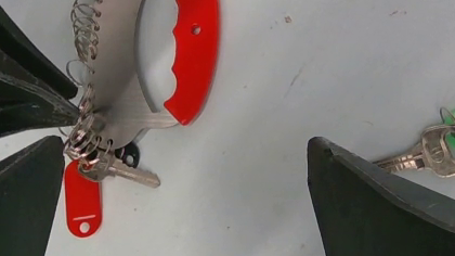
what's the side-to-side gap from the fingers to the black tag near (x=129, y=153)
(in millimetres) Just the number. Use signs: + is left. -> 35
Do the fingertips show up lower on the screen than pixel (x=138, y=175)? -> No
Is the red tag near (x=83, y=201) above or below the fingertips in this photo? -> Below
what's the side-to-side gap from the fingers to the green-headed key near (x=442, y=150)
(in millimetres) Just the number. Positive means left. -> -127
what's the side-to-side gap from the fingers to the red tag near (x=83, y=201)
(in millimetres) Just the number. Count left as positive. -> 65
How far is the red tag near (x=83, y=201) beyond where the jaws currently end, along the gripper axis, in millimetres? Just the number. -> 39
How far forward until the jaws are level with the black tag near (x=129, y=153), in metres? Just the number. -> 0.061
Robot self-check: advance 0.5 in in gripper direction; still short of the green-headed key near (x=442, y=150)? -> Yes
